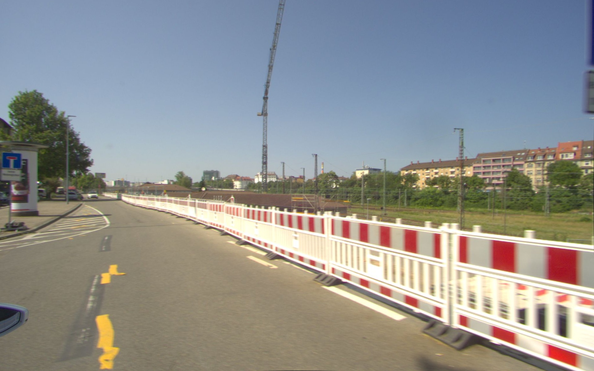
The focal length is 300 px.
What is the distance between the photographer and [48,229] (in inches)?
501

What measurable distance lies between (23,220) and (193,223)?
8.86 m

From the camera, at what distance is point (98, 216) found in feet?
61.5

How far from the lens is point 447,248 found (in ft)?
109

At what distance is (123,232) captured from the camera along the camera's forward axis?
11.3 metres

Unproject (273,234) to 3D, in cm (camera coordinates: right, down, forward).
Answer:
(-55, 94, 694)

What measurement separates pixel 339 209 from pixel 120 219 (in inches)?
1528

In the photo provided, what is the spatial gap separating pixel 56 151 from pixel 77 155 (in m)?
3.23

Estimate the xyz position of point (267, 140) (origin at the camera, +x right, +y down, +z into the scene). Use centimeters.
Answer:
(-761, -1229, 7691)

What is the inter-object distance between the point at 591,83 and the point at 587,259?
26997 millimetres

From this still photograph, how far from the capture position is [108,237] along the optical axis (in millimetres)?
10202

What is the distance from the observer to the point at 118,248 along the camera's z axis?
8.22 meters

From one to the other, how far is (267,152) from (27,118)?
45.5 meters

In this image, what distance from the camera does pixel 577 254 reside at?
22205 millimetres

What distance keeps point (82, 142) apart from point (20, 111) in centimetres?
1062

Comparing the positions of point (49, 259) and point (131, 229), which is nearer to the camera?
point (49, 259)

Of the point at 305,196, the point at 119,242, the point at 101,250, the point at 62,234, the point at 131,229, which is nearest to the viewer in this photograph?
the point at 101,250

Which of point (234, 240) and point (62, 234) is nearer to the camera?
point (234, 240)

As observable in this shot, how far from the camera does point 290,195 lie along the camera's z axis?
189 ft

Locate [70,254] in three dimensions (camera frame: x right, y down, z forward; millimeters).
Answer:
(-5587, 1497, 7477)

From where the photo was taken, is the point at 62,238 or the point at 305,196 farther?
the point at 305,196

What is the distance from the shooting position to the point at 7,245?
9045 millimetres

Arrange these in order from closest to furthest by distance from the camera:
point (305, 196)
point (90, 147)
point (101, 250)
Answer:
1. point (101, 250)
2. point (305, 196)
3. point (90, 147)
